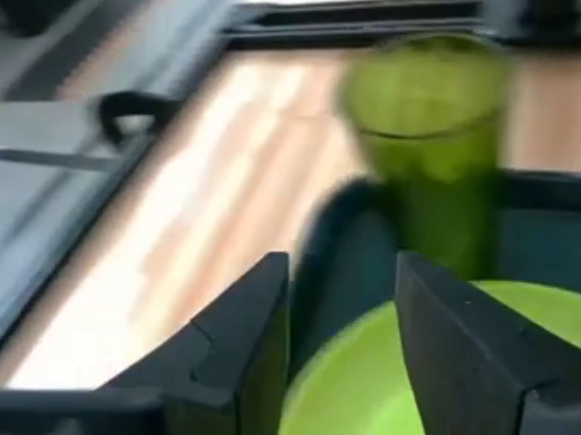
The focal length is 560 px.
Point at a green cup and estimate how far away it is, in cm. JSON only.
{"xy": [424, 146], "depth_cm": 26.3}
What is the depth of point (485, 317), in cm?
7.6
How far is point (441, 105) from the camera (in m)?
0.312
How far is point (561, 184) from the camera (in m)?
0.384
